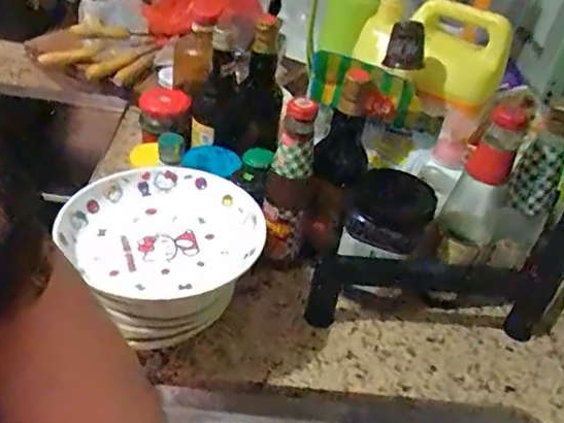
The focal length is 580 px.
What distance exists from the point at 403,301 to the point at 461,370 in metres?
0.094

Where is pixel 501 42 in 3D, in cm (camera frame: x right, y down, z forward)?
(30.8, -23.7, 81.9)

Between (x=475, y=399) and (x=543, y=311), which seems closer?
(x=475, y=399)

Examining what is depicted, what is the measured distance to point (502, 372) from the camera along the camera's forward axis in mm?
635

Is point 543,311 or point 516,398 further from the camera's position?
point 543,311

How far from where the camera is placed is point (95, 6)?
1082mm

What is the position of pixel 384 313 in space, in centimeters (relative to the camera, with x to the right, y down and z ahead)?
(11.8, 11.7, 67.0)

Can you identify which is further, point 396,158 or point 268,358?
point 396,158

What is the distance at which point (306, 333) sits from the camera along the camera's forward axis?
2.106ft

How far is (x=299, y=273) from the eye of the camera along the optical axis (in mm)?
695

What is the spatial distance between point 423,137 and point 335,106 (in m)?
0.107

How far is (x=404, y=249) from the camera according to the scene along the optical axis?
0.640 m

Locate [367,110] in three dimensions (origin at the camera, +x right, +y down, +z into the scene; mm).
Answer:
(98, -115, 665)

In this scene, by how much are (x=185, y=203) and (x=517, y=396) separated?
410 mm

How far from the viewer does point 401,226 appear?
0.651 meters

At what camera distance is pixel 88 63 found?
0.974 meters

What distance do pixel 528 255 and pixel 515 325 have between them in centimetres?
9.1

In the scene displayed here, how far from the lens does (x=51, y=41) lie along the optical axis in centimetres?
103.7

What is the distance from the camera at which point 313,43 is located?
99.1 centimetres

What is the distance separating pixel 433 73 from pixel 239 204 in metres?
0.316

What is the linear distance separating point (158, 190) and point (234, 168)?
0.108m
